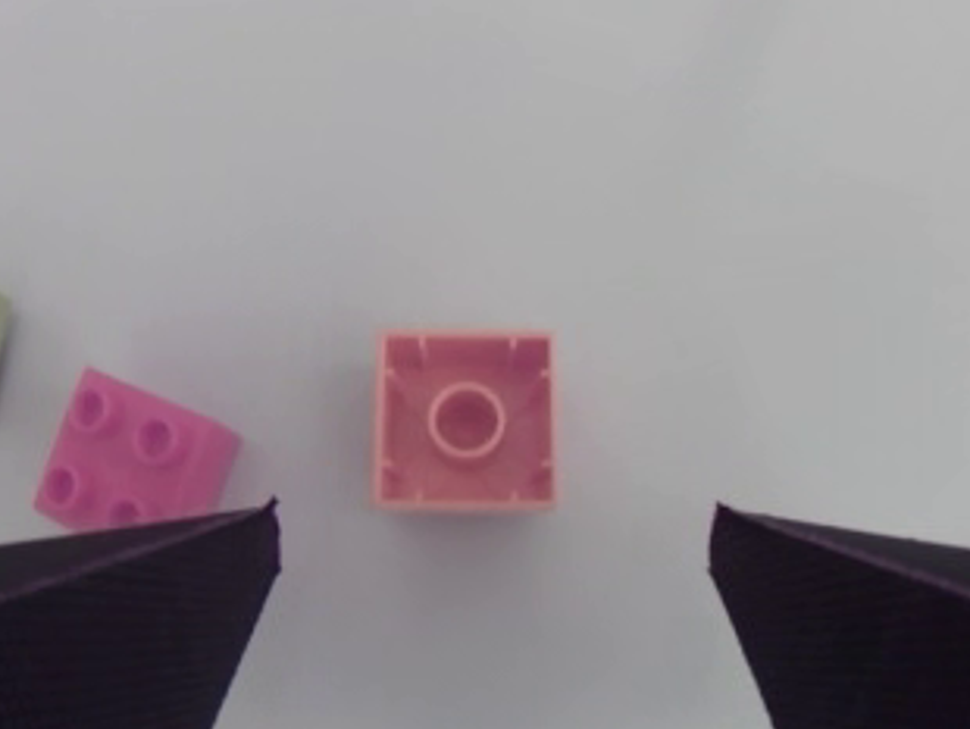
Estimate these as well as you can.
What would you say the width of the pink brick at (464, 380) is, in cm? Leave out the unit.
3.1

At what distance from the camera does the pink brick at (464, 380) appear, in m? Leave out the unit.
0.127

